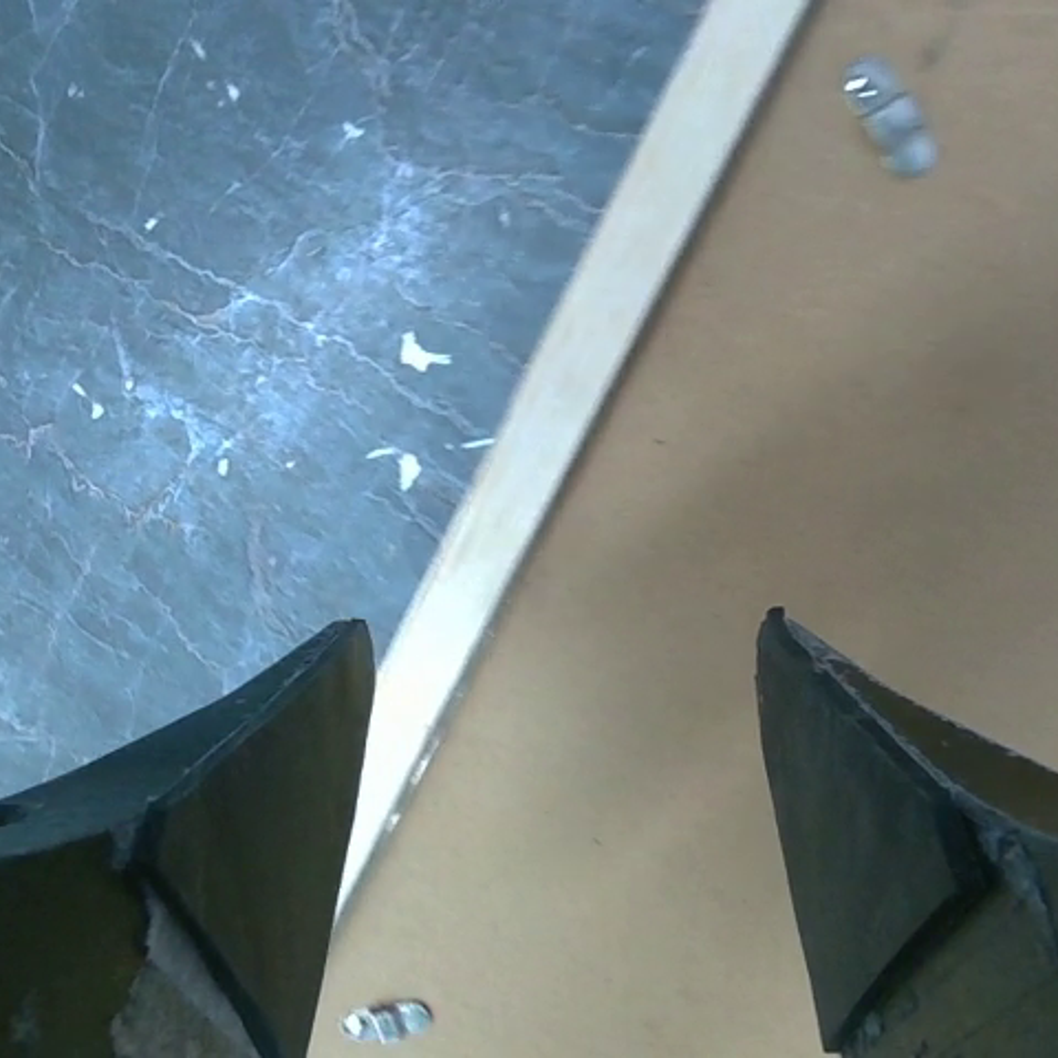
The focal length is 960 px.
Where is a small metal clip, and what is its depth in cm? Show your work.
Location: (884, 109)
Endpoints: (857, 59), (924, 173)
Apparent span = √((924 − 857)² + (173 − 59)²) = 132 px
True span ≈ 2.4 cm
Depth = focal length × true span / apparent span = 960 × 2.4 / 132 = 17.5 cm
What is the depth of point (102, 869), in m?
0.06
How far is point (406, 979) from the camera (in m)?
0.22
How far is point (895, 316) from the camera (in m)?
0.18
